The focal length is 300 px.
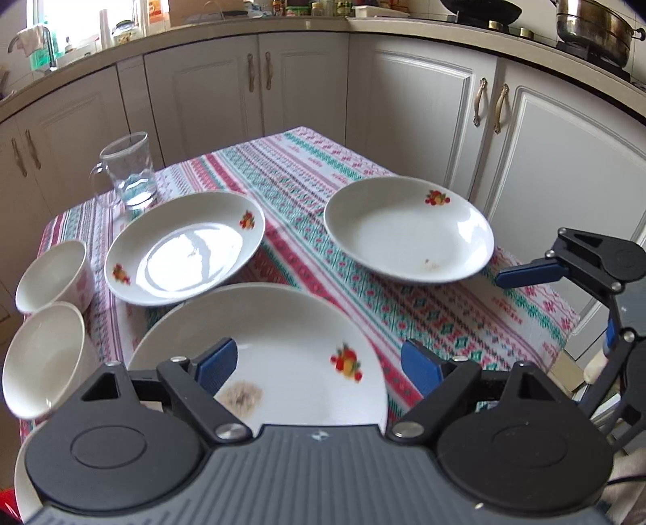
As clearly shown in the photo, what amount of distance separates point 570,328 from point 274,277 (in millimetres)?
318

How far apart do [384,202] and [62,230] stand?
51.3 cm

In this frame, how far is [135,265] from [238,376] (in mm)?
187

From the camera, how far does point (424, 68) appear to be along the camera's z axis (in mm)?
736

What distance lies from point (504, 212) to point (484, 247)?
620mm

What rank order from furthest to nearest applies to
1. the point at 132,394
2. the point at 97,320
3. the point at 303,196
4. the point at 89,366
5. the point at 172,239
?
the point at 303,196 > the point at 172,239 > the point at 97,320 > the point at 89,366 > the point at 132,394

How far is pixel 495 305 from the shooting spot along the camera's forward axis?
0.852 ft

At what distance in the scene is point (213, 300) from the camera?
23.1 centimetres

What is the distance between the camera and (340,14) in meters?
0.996

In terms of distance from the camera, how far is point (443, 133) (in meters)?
0.806

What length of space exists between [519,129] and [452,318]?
2.195 ft

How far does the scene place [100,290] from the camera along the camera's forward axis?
0.915 feet

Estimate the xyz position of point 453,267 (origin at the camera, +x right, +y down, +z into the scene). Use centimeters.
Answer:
(13.5, -0.4, 28.4)

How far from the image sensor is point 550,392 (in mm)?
63

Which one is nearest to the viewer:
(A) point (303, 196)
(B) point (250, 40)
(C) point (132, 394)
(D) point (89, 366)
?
(C) point (132, 394)

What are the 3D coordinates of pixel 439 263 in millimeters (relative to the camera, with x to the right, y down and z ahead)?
(122, -9, 294)

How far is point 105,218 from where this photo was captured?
38.0cm

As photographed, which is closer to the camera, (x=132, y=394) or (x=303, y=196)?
(x=132, y=394)

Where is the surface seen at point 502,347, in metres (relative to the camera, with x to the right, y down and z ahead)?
(0.161, 0.067, 0.225)

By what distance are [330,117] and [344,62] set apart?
0.252 metres

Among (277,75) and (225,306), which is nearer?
(225,306)

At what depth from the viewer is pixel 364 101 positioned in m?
1.044
